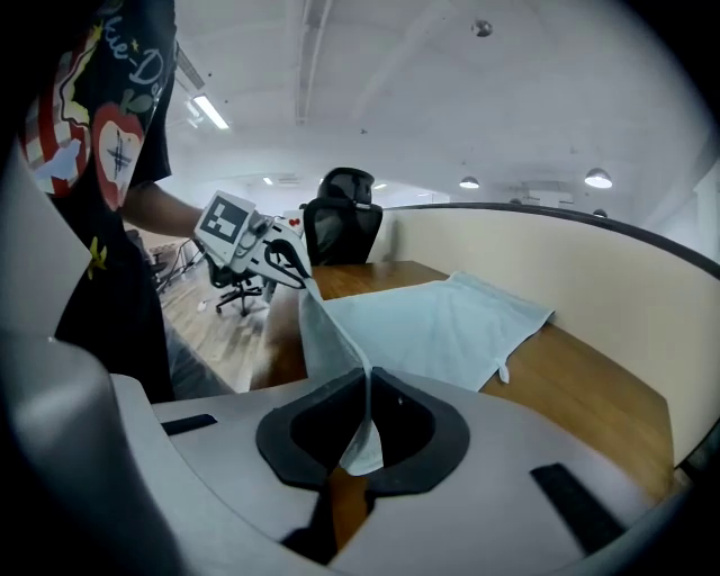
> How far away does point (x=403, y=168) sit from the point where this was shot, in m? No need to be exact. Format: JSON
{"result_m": 3.5}
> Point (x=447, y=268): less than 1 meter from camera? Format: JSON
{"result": true}
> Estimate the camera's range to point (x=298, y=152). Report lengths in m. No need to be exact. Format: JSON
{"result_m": 2.8}
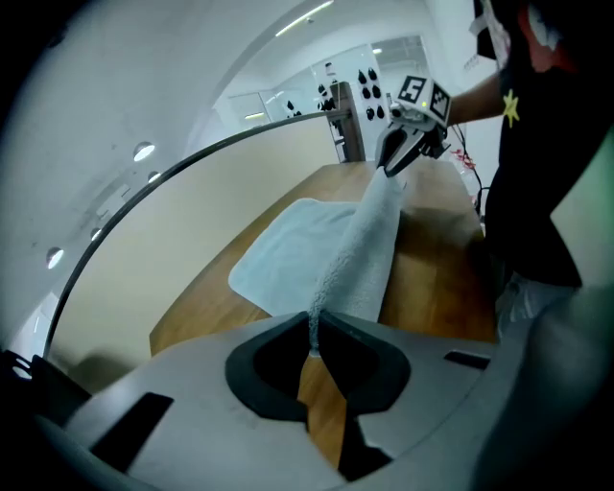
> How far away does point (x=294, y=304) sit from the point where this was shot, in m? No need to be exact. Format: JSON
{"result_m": 0.2}
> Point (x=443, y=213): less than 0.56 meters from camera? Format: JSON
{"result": true}
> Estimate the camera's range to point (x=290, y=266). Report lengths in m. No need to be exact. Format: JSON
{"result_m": 0.3}
